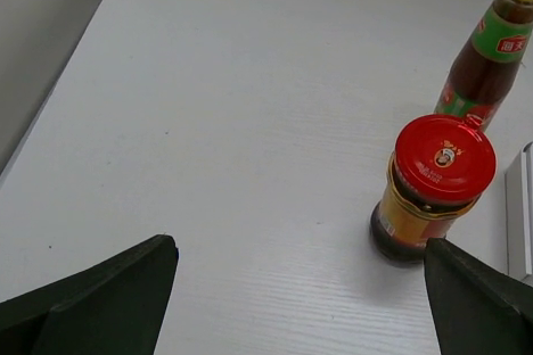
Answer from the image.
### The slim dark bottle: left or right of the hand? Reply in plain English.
Right.

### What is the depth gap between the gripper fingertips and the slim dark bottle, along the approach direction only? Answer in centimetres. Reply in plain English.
That'd be 21.6 cm.

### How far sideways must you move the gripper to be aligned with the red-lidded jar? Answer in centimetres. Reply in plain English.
About 8.6 cm right.

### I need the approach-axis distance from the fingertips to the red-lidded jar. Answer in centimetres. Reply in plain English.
Approx. 11.4 cm.

